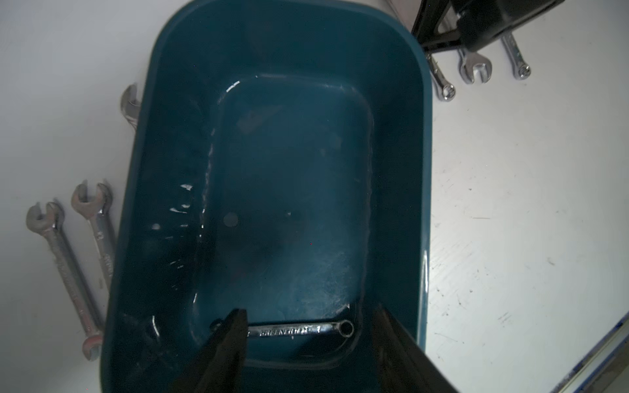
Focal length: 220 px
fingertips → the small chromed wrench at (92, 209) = 19.9 cm
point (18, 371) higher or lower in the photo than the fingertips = lower
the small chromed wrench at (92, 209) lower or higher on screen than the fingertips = higher
